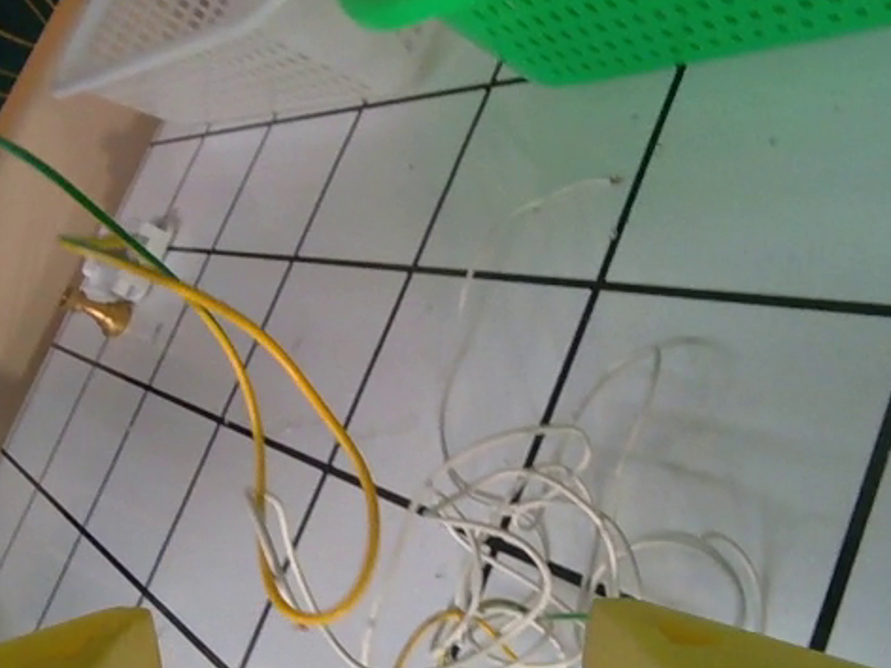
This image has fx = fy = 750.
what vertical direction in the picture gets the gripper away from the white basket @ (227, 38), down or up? down
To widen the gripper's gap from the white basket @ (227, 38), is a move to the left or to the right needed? right
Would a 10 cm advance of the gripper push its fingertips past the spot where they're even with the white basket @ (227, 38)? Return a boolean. False
